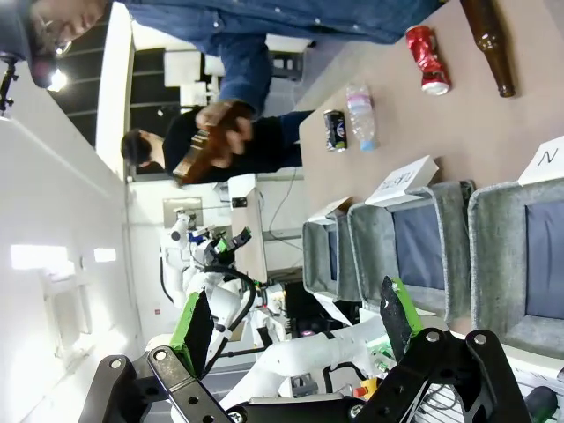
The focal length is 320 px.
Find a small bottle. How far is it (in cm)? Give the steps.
Location: (359, 101)
Opposite edges: (349, 119), (373, 115)
Span in pixels = sqrt((373 - 349)^2 + (119 - 115)^2) = 24 px
Actual span: about 5.7 cm
Depth = focal length * actual span / span in pixels = 320 * 5.7 / 24 = 76.0 cm
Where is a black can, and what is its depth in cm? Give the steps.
Location: (333, 118)
Opposite edges: (333, 110), (337, 151)
Span in pixels = sqrt((337 - 333)^2 + (151 - 110)^2) = 41 px
Actual span: about 11.5 cm
Depth = focal length * actual span / span in pixels = 320 * 11.5 / 41 = 89.8 cm
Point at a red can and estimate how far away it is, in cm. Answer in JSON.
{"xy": [419, 37], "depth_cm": 47.3}
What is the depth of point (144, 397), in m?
0.095
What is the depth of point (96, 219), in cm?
351.5
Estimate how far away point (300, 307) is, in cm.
200.4
